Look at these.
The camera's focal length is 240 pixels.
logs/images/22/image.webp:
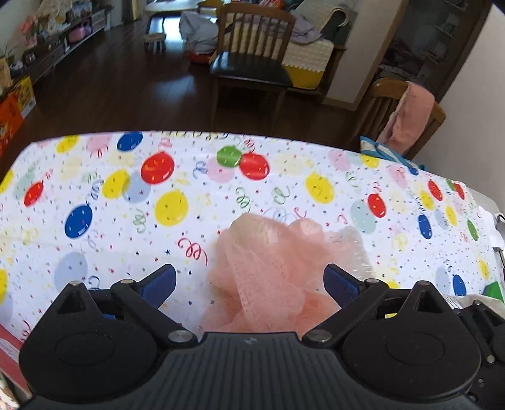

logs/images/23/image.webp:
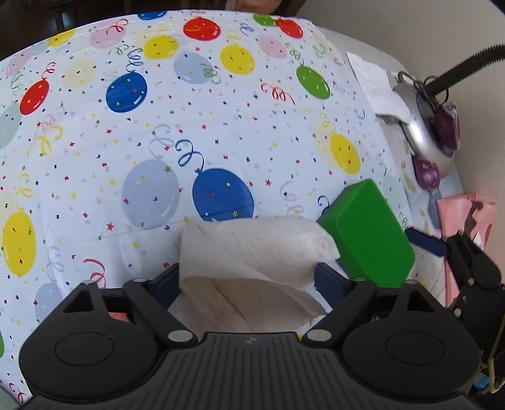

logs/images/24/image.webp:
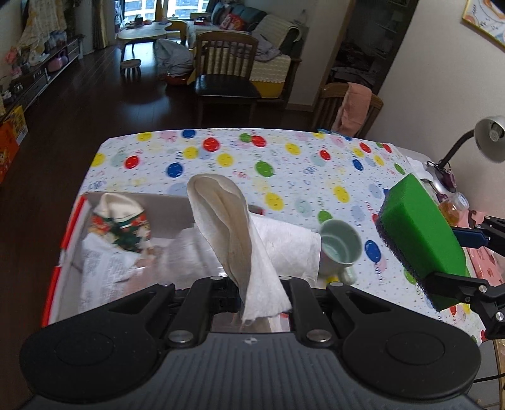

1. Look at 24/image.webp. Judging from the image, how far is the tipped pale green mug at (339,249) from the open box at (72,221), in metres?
0.435
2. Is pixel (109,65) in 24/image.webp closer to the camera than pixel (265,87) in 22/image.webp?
No
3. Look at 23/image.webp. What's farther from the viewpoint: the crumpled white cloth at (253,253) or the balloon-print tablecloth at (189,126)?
balloon-print tablecloth
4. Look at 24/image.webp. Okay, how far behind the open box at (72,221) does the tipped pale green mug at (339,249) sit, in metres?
0.148
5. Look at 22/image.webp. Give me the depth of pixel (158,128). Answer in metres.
1.328
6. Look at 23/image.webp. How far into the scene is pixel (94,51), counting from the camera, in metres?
0.158
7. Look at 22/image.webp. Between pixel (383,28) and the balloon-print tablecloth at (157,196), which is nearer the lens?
balloon-print tablecloth at (157,196)
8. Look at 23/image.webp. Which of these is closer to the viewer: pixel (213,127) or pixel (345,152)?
pixel (213,127)
